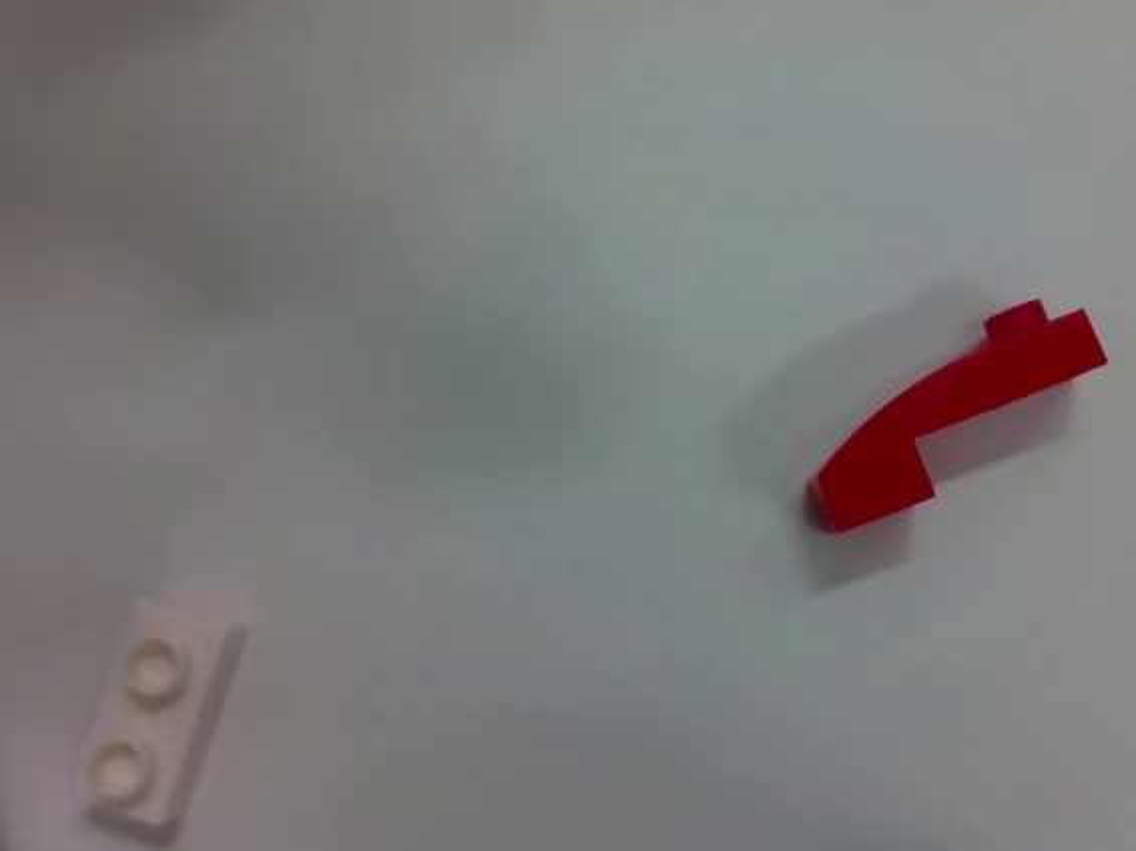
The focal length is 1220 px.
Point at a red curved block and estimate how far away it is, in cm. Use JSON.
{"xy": [952, 418], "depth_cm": 18.4}
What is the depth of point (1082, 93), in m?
0.200
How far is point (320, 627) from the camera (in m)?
0.194
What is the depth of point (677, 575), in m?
0.194
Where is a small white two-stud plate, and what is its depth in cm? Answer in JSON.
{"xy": [151, 731], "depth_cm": 18.7}
